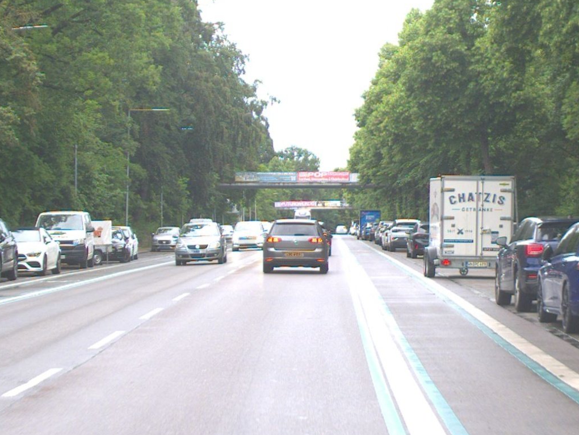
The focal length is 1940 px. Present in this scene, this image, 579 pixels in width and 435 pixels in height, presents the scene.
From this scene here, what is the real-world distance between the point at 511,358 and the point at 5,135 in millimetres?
45386

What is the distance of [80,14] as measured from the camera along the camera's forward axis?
7770 centimetres

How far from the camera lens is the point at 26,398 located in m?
15.6

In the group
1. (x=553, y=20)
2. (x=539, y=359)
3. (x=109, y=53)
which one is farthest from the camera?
(x=109, y=53)

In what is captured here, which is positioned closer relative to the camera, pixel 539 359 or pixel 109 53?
pixel 539 359

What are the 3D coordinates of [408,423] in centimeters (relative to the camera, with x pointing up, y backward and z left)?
(-146, -1387, -85)

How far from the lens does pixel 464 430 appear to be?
13.5 meters

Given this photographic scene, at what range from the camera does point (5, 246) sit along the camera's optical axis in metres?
49.2

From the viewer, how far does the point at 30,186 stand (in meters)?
76.1

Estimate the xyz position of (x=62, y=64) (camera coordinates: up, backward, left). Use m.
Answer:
(5.76, -74.04, 8.64)

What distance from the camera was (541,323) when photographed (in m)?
26.0

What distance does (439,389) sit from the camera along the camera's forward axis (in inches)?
641

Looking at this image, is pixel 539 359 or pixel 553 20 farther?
pixel 553 20

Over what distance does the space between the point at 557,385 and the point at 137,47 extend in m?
57.8

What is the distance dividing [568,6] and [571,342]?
20468 millimetres

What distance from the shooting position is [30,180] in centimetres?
7626

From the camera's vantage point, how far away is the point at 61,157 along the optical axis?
3037 inches

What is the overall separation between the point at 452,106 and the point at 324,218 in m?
28.5

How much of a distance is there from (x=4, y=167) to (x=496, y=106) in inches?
842

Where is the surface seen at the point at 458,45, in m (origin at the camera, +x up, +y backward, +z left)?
(6.89, -78.50, -6.83)

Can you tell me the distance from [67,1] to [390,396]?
6273 centimetres

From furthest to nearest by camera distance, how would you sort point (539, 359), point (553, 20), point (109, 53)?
1. point (109, 53)
2. point (553, 20)
3. point (539, 359)
